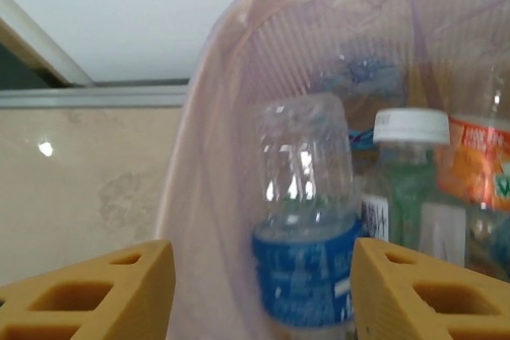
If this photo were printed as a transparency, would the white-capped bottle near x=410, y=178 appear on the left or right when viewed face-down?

left

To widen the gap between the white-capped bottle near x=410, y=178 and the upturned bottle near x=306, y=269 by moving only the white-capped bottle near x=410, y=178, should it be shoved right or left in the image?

right

